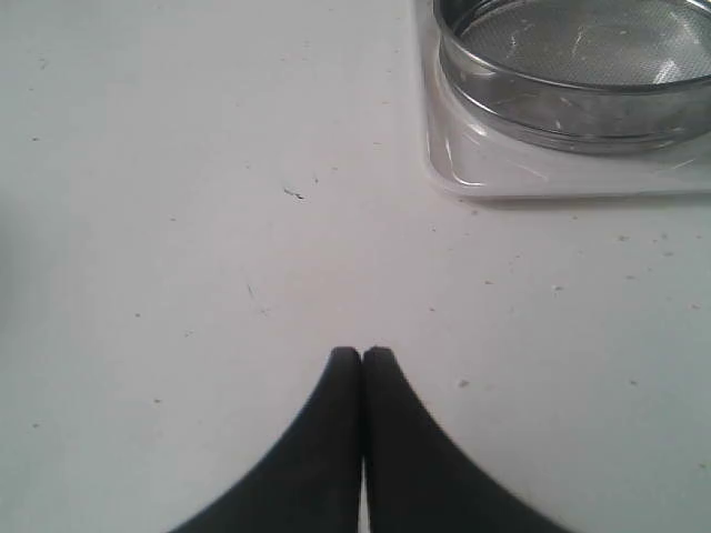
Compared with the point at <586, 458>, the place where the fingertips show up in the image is higher.
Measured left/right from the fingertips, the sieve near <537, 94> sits 9.7 cm right.
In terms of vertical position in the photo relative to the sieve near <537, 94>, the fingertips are further down.
